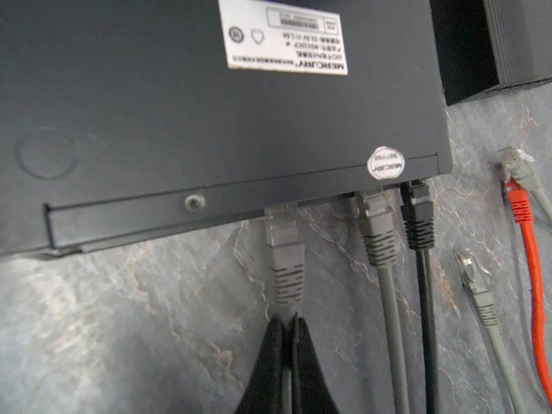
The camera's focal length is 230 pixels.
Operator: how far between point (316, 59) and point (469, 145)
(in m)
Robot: around 0.136 meters
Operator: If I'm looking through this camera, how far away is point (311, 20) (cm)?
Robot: around 8.1 centimeters
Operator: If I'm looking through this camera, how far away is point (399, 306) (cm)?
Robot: around 12.6 centimeters
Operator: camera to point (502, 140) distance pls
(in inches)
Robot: around 6.5 inches
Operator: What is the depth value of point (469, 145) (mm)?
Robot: around 152 millimeters
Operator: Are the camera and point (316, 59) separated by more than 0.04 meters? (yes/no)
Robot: yes
